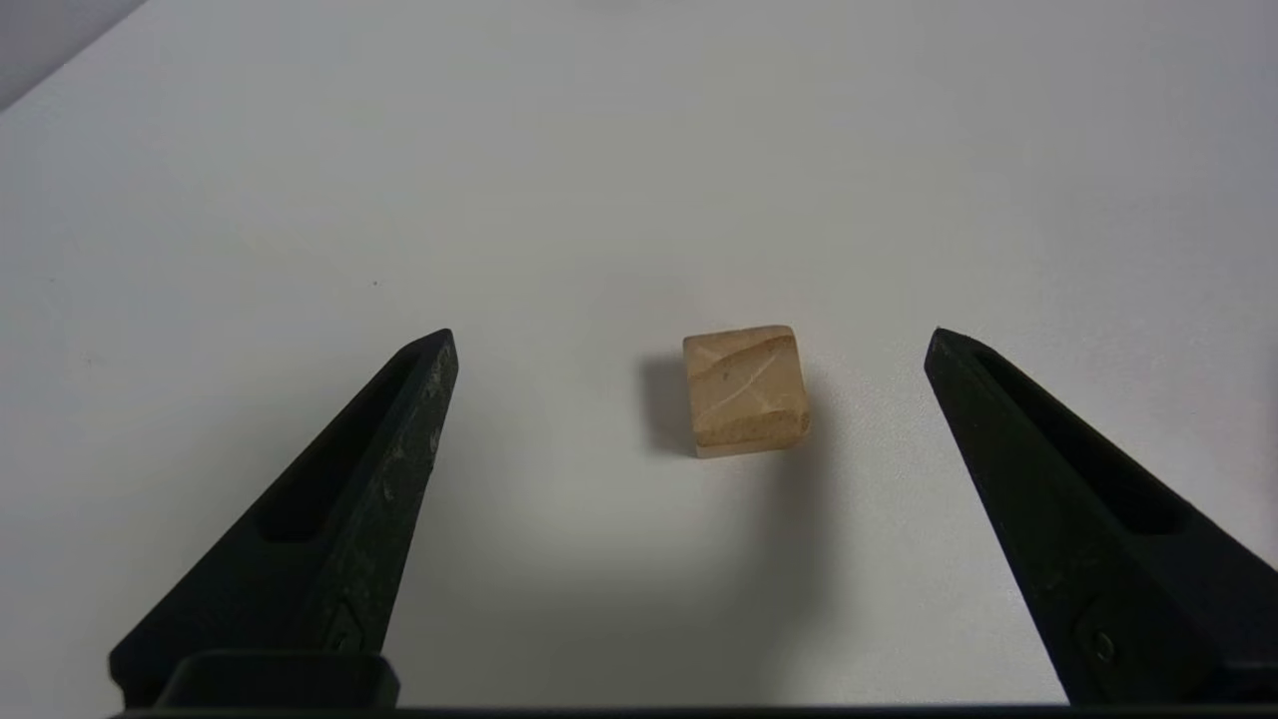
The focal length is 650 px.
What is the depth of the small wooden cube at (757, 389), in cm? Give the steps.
True size: about 2.4 cm
Opposite edges: (690, 398), (803, 383)
Size in the image = sqrt((803 - 690)^2 + (398 - 383)^2) = 114 px
Distance from the camera = focal length * true size / size in the image = 650 * 2.4 / 114 = 13.7 cm
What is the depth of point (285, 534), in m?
0.08
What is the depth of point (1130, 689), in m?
0.07
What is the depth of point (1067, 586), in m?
0.08
